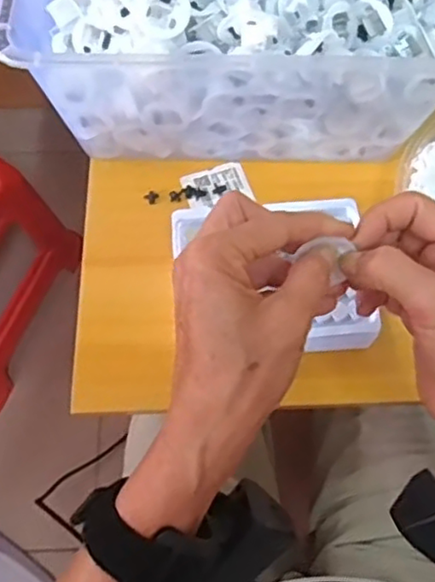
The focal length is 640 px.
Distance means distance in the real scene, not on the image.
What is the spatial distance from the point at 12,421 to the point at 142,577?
834 mm

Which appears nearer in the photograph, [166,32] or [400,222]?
[400,222]

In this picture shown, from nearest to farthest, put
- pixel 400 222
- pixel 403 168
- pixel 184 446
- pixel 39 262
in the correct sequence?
pixel 184 446, pixel 400 222, pixel 403 168, pixel 39 262

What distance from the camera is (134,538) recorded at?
26.7 cm

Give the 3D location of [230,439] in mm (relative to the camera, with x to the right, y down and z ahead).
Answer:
(6, 59, 263)

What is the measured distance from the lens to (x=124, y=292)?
461mm

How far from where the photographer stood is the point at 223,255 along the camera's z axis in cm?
27.2

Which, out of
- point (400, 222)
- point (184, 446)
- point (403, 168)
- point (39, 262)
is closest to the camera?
point (184, 446)

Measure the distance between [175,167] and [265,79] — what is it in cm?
13.0

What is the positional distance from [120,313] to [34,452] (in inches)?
26.28

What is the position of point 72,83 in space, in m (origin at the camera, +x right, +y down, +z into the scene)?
(-0.096, -0.137, 0.412)

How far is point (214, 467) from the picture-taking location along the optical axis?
264 millimetres

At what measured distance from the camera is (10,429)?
1041mm

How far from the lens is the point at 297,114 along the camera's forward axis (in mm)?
419

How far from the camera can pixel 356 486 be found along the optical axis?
509 mm

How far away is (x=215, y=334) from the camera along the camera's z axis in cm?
26.7

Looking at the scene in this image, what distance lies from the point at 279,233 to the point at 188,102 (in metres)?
0.170

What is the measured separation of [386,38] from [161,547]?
31.7 centimetres

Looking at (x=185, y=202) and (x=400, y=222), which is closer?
(x=400, y=222)

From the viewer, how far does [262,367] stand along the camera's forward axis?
26.4 cm

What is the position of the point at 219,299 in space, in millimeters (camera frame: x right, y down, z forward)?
(1, 3, 269)

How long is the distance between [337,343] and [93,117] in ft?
0.740

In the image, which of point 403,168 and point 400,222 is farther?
point 403,168
